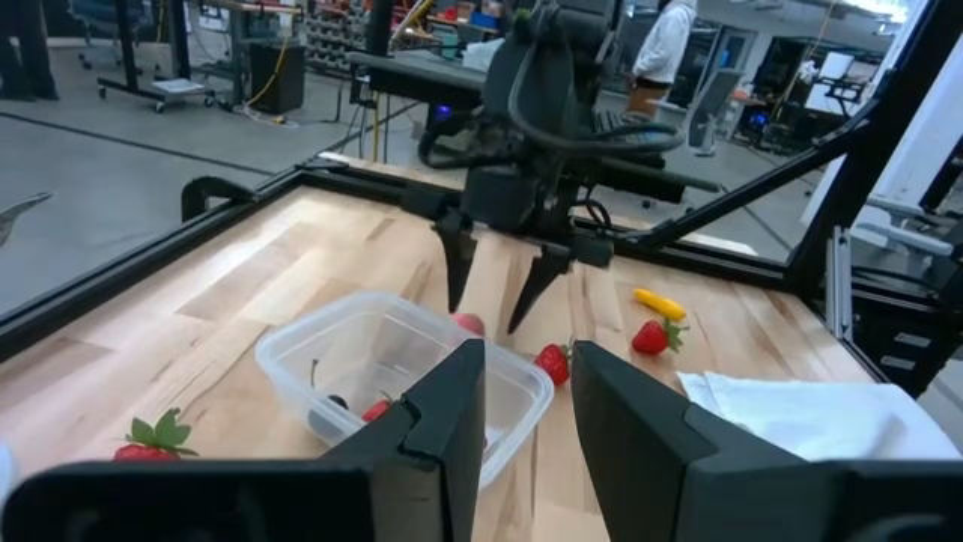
What left-right and up-down translation of the end effector aligns it with the green leaf at (142, 431), leaving depth alone in inches? No need to be exact. Reply in plain English.
The move is 9 in to the left and 5 in down.
With respect to the gripper, is the red strawberry at (656, 337) located on the left or on the right? Reply in plain English.
Right, as far as I can tell.
how much further does the gripper need to advance to be level with the red strawberry at (656, 337)
I need it in inches. No need to be exact. Reply in plain English.
About 13 in.
From the fingertips, how far forward (along the gripper axis) is the green leaf at (142, 431) in inches? No need to be exact. Reply in plain English.
6 in along the approach axis.
